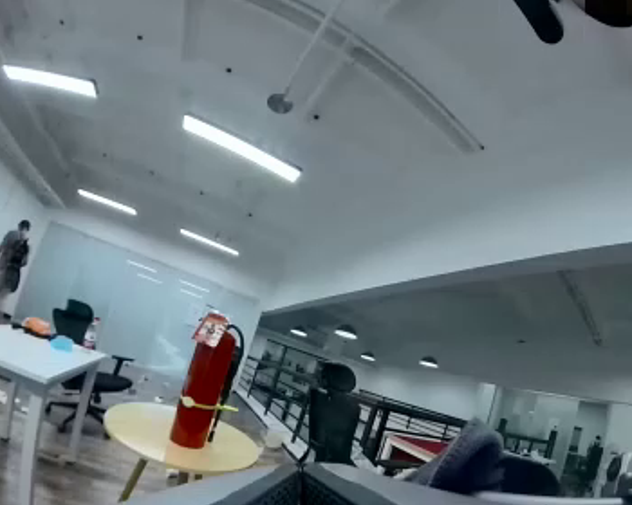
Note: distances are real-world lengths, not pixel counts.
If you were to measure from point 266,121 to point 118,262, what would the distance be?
4.40 metres

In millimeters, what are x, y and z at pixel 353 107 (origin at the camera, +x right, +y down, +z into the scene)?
(389, -1539, 2882)

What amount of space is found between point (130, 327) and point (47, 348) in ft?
15.49

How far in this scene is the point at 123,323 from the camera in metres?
4.82

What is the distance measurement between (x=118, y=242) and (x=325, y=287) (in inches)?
185.88

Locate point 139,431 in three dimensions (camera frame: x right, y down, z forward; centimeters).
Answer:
(-59.3, 56.4, 66.6)

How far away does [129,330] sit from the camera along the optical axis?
4.82 m

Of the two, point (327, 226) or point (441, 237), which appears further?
point (327, 226)

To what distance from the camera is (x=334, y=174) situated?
394.4 cm

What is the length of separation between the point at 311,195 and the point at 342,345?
3809 mm

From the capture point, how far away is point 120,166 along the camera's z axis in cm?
490.7

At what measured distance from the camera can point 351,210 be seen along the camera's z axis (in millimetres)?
4401

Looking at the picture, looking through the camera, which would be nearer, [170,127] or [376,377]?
[170,127]

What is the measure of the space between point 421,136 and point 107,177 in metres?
5.97

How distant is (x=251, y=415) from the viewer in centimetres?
389.6

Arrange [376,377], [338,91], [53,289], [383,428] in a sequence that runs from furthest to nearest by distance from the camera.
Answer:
[376,377] → [53,289] → [338,91] → [383,428]

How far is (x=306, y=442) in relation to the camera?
294.2 cm

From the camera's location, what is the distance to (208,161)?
14.418 feet

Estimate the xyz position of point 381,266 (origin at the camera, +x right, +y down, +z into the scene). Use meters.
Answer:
(0.742, 0.137, 3.091)

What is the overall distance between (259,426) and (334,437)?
9.318ft

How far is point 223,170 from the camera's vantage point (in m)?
4.53

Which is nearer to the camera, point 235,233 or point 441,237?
point 441,237

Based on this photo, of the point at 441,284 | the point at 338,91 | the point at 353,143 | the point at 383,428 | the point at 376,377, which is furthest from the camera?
the point at 376,377
